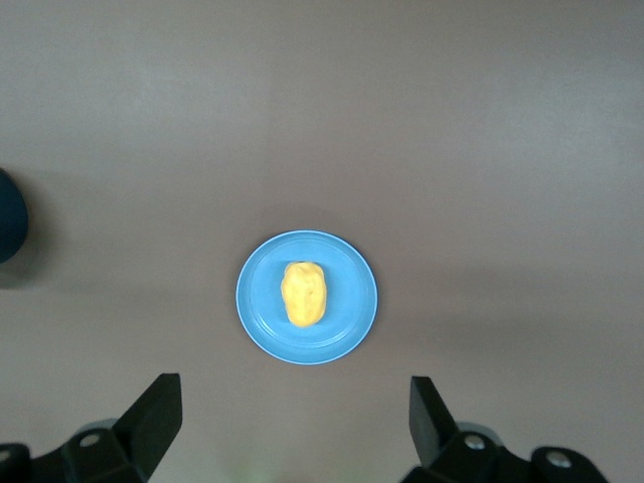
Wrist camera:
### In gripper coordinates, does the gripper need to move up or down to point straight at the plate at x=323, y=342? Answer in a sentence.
Move down.

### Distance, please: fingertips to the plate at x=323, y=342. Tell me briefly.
428mm from the fingertips.

